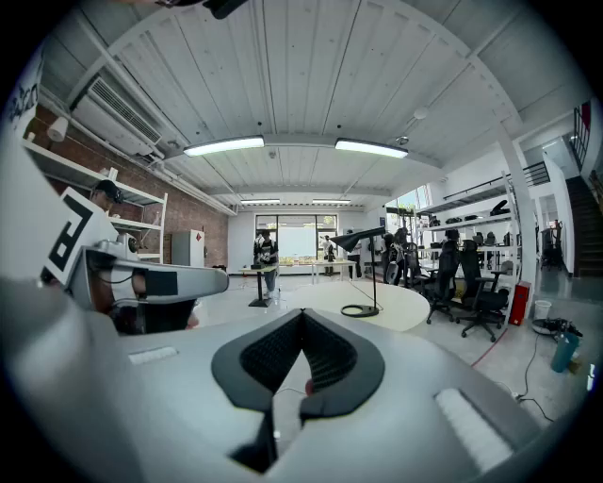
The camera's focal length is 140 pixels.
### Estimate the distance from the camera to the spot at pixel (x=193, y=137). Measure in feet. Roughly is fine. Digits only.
4

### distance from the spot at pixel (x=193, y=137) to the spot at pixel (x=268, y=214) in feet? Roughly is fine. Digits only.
9

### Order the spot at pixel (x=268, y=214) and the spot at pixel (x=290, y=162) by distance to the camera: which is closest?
spot at pixel (x=290, y=162)

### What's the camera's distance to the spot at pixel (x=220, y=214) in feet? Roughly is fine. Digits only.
13

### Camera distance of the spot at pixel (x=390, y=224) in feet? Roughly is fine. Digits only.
13

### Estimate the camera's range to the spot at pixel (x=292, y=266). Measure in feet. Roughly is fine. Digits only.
13

